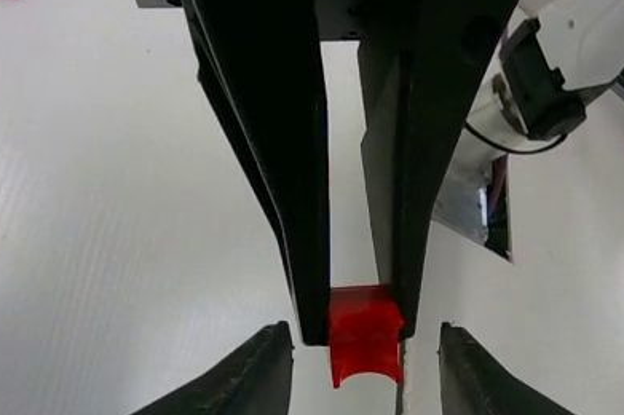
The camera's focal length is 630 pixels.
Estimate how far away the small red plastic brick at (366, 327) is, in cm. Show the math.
True size ~ 2.1 cm
Endpoints: (366, 286), (366, 371)
Size in the image = 371 - 286 = 85 px
Depth = focal length * true size / size in the image = 630 * 2.1 / 85 = 15.6 cm
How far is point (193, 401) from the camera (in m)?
0.098
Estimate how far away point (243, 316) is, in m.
0.398
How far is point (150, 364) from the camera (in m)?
0.348
